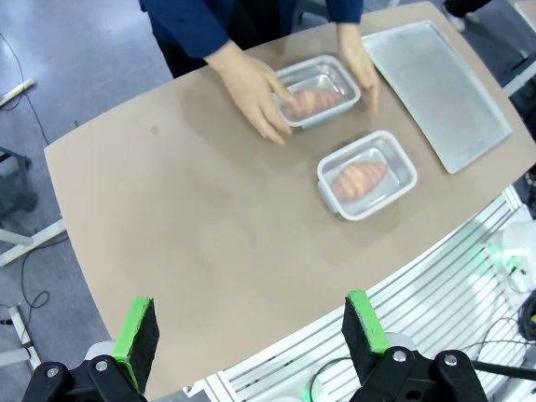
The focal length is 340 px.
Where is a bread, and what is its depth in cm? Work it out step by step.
Pixel: (359, 178)
Opposite edges: (350, 164), (368, 192)
Span in pixels = √((368 - 350)² + (192 - 164)²) = 33 px
True span ≈ 6.6 cm
Distance from the camera = focal length × true span / span in pixels = 340 × 6.6 / 33 = 68.0 cm
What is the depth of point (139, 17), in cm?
181.6
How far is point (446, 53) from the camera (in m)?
0.778
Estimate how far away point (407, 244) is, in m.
0.650
